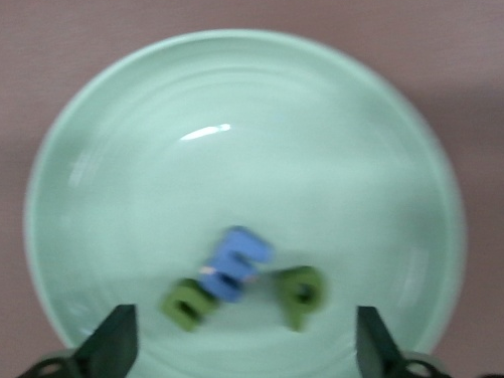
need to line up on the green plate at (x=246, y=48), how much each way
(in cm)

right: 0.0 and up: 11.8

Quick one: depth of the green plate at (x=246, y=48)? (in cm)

16.6

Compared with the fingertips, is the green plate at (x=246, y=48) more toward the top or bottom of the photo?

top

